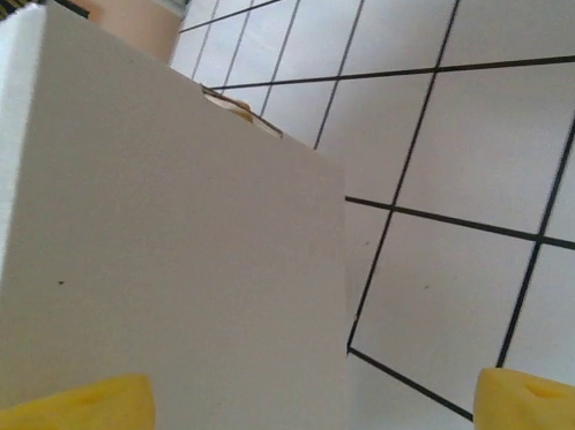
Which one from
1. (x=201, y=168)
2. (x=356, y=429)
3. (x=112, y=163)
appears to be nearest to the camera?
(x=112, y=163)

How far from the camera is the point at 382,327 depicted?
29.0 centimetres

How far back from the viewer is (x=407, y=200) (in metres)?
0.30

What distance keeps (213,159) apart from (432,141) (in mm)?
202

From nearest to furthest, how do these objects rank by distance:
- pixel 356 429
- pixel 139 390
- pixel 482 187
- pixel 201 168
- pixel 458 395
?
pixel 139 390 < pixel 201 168 < pixel 458 395 < pixel 482 187 < pixel 356 429

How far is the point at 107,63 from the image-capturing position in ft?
0.38

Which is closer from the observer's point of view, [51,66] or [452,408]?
[51,66]

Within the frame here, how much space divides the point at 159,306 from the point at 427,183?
8.58 inches

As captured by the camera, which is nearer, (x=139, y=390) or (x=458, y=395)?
(x=139, y=390)

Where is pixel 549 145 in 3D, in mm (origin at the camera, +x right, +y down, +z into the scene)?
(141, -37, 240)

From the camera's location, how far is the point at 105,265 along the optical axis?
10.9 cm

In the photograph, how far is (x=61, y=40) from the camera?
105mm

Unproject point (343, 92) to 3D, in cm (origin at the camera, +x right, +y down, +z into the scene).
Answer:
(4.7, -10.2, 38.1)

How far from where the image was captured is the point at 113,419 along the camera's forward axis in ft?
0.25

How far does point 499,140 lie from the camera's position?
0.26 meters

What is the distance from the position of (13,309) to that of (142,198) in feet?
0.13

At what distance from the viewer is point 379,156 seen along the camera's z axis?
1.090 feet

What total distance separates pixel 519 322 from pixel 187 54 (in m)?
0.58

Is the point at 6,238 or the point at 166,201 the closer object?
the point at 6,238

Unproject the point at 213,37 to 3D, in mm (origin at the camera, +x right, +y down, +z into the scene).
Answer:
(-98, -236, 612)

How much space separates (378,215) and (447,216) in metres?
0.05

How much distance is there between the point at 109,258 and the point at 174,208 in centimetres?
2.4

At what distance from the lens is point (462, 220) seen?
26.8 cm
